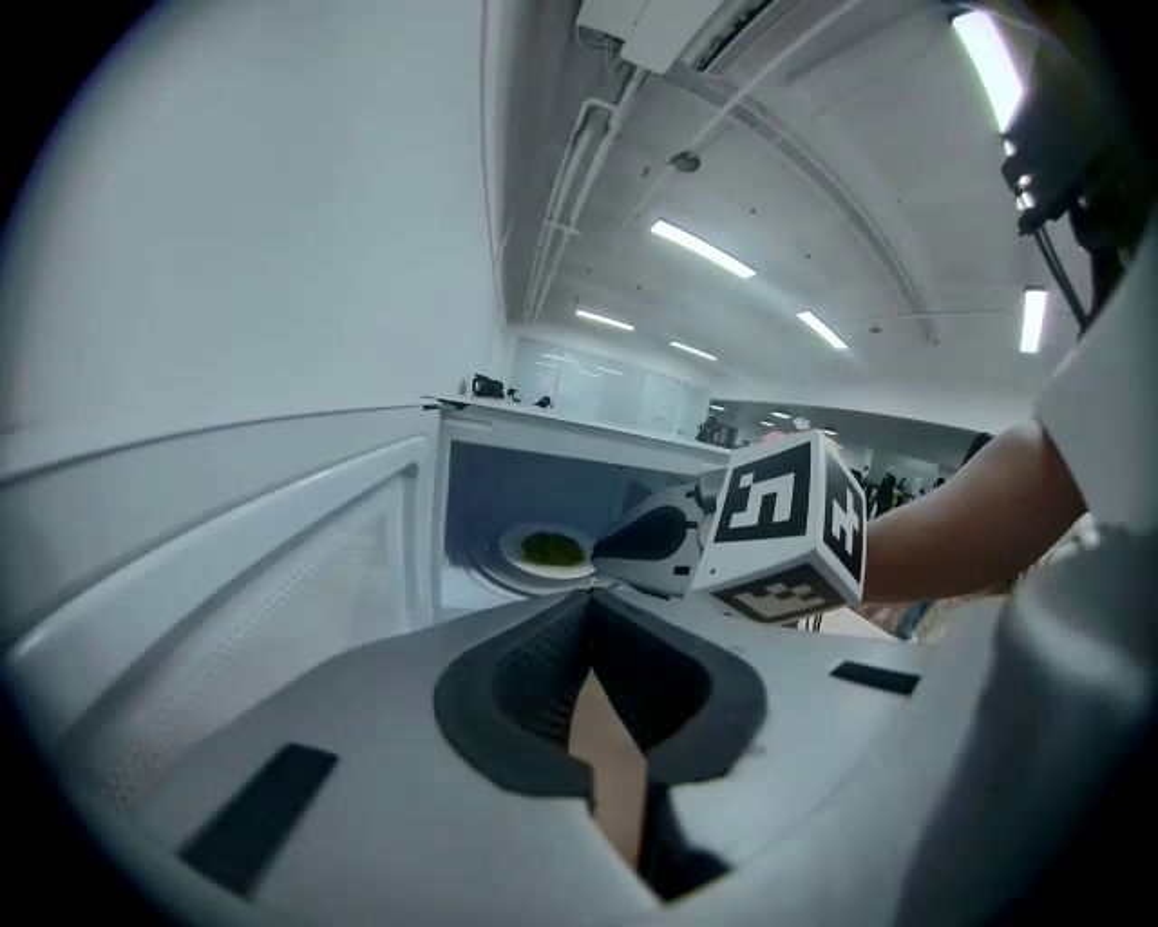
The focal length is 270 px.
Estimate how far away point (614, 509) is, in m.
0.499
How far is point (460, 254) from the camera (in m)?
1.104
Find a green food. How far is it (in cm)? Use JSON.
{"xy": [549, 549], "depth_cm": 38.9}
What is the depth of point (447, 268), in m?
1.000
